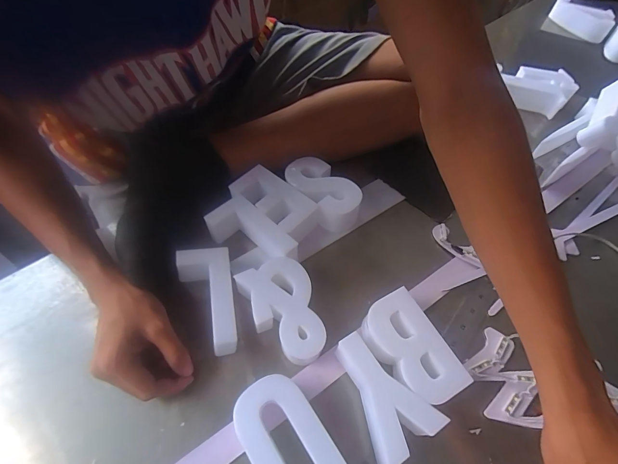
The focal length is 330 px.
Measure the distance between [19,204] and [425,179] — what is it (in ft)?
1.63

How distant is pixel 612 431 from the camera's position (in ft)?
0.78

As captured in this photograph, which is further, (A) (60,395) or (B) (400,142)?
(B) (400,142)

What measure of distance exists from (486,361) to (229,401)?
10.90 inches

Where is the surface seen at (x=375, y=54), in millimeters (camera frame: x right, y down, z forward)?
(96, -258, 484)

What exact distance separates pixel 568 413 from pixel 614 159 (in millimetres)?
456

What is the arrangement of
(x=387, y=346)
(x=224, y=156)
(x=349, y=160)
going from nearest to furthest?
(x=387, y=346) < (x=224, y=156) < (x=349, y=160)

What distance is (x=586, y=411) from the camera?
0.785 ft

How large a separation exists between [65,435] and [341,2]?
1.49m

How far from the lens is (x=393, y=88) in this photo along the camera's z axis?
18.85 inches

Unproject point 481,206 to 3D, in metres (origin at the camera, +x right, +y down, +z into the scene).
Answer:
(0.145, -0.021, 0.279)

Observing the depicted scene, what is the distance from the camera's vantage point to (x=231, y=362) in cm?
35.8

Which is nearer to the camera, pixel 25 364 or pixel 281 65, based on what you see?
pixel 25 364

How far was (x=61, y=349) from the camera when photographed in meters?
0.37

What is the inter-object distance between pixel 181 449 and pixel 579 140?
2.158 feet

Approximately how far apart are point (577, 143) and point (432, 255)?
0.978 ft

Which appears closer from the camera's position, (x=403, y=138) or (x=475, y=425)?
(x=475, y=425)

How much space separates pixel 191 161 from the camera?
47.9 centimetres

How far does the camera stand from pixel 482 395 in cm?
34.9

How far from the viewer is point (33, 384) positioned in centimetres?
34.8

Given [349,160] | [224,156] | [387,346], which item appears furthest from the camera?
[349,160]

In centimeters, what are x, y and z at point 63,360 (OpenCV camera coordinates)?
(-26.6, 14.0, 36.1)

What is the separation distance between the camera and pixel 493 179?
10.57 inches
